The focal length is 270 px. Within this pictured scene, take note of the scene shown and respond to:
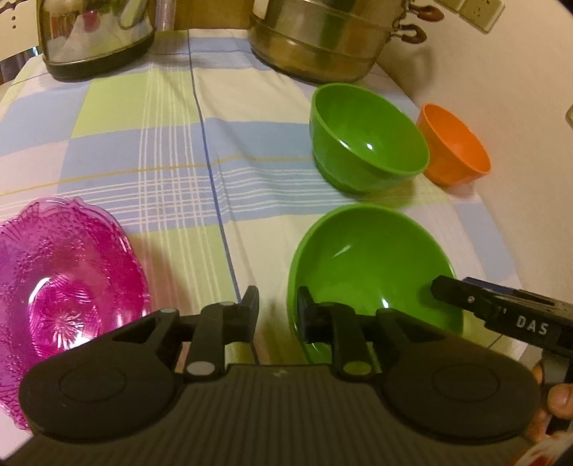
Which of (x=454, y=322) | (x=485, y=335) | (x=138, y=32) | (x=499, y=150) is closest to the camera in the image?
(x=454, y=322)

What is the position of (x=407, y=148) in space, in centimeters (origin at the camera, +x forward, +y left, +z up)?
(29.7, -16.2, 9.8)

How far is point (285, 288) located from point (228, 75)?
13.60 inches

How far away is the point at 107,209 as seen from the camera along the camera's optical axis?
22.4 cm

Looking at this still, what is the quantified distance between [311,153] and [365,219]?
0.507 feet

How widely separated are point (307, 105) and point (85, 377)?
41.6 centimetres

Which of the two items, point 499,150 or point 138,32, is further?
point 499,150

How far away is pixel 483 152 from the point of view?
0.343 meters

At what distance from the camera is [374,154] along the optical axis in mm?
332

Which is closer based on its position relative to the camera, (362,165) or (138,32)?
(362,165)

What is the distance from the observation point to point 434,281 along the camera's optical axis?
173 millimetres

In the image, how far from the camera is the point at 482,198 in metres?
0.403

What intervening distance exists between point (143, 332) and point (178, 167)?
0.224 m

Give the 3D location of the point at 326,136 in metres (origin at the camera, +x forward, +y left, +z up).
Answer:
(0.240, -0.045, 0.085)

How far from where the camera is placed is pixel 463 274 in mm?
297

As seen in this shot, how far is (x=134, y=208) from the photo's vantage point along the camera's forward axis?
0.766ft

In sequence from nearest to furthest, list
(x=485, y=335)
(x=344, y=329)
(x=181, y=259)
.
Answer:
(x=344, y=329)
(x=181, y=259)
(x=485, y=335)

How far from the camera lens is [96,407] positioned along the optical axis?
37mm

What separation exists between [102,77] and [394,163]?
469mm

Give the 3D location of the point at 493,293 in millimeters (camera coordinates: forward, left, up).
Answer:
(135, -149, -47)

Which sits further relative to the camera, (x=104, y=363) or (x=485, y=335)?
(x=485, y=335)

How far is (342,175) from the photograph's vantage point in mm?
271

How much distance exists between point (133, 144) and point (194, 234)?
14.3 cm
